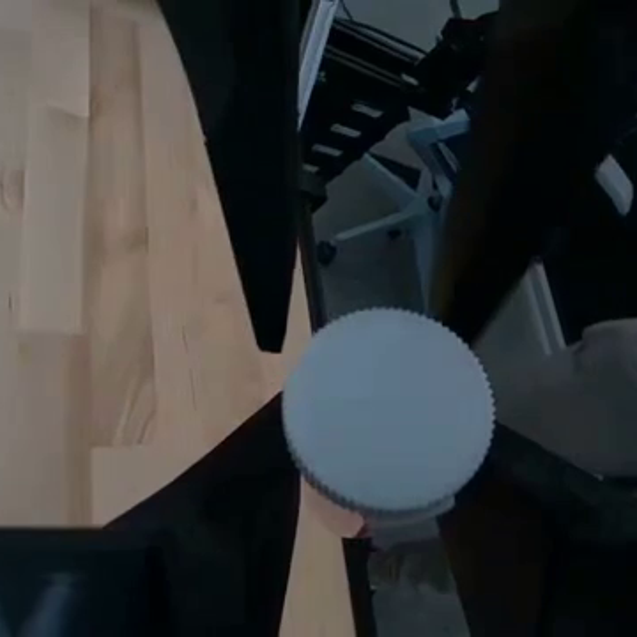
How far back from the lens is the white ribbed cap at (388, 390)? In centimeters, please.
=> From the lens, the white ribbed cap at (388, 390) is about 7 cm away.
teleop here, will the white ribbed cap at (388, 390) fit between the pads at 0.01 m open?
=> no
